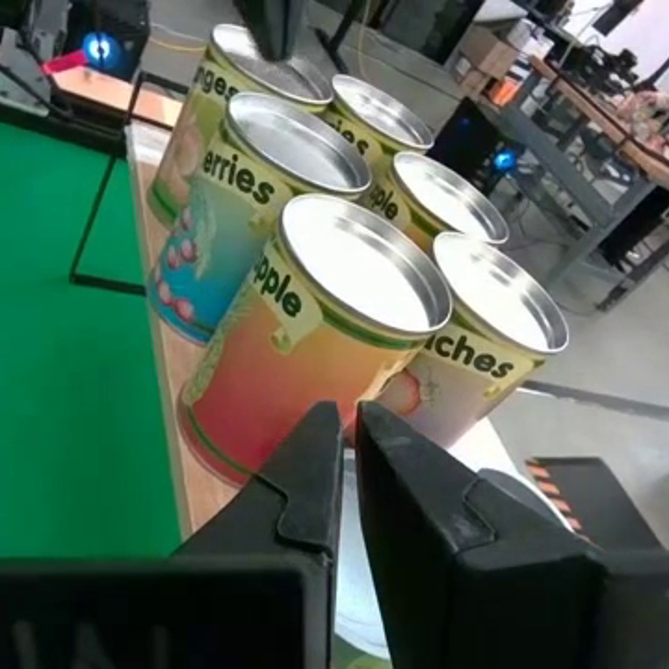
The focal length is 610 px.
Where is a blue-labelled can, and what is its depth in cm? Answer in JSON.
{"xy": [279, 157], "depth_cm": 24.6}
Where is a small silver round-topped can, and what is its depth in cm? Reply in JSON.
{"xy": [502, 335], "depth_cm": 22.5}
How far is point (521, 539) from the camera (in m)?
0.061
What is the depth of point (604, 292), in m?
3.787
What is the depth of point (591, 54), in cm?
340.0
